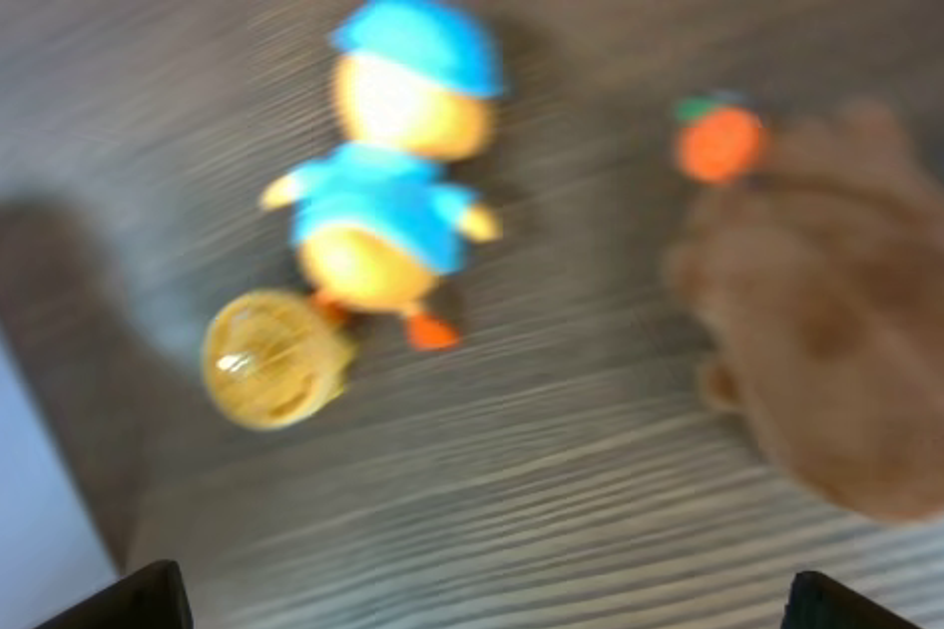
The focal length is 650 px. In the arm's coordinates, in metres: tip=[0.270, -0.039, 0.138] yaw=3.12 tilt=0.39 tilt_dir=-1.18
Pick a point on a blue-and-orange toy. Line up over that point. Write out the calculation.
Blue-and-orange toy: at (386, 220)
Going straight down, the gripper lands at: (565, 422)
Gap right in the picture ≈ -0.054 m
Gap up in the picture ≈ 0.069 m
Picture right, in the arm's axes = (cos(yaw), sin(yaw)) = (cos(3.12), sin(3.12)) = (-1.000, 0.022)
Picture up, in the arm's axes = (-sin(yaw), cos(yaw)) = (-0.022, -1.000)
Move = gap right × picture right + gap up × picture up = -0.054 × (-1.000, 0.022) + 0.069 × (-0.022, -1.000) = (0.052, -0.070) m
Goal = tip + move = (0.270, -0.039) + (0.052, -0.070) = (0.322, -0.109) m
Length of the move = √(0.052² + (-0.070)²) = 0.087 m
Lined up to begin with (within 0.02 m)? 0.087 ≥ 0.02, so no
